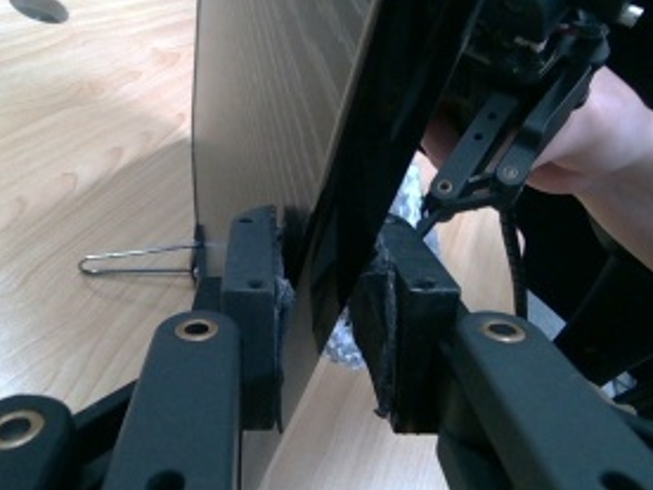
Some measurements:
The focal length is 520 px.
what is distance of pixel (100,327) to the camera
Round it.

Estimated at 27 cm.

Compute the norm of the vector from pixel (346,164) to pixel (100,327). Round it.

Best guess: 24 cm.

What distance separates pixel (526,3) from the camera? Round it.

17 cm, roughly.

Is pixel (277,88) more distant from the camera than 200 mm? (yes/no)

No.

